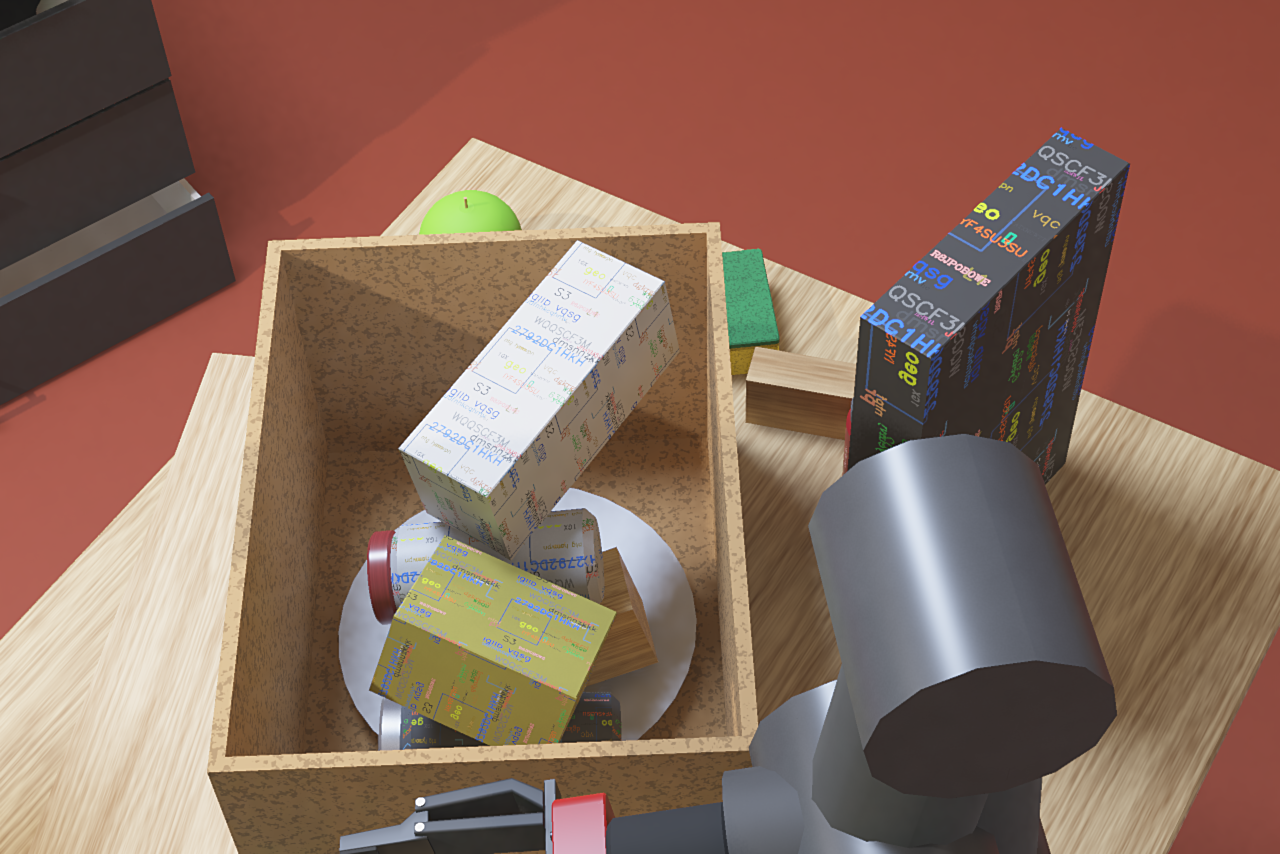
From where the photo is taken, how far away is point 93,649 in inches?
56.27

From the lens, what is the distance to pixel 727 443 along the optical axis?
1245 millimetres

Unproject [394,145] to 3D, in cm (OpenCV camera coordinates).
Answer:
(-33.3, -38.1, 278.0)

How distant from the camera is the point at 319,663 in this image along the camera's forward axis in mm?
1410

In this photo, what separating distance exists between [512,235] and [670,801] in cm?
40.9

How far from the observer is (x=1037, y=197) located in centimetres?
125.4

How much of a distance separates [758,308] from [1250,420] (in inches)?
42.83

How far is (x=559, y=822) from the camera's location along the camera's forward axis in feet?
3.30

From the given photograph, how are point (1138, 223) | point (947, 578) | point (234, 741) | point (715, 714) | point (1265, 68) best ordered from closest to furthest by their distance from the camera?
point (947, 578), point (234, 741), point (715, 714), point (1138, 223), point (1265, 68)

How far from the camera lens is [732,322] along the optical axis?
1554 mm

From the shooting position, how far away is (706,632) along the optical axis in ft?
4.65

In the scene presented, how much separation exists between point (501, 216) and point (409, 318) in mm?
202

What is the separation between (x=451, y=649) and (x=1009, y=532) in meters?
0.43

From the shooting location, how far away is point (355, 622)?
4.619ft

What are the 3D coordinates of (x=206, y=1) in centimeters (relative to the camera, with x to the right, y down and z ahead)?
(-63.0, -61.9, 298.3)

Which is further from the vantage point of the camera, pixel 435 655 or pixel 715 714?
pixel 715 714

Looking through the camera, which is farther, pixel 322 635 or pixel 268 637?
pixel 322 635
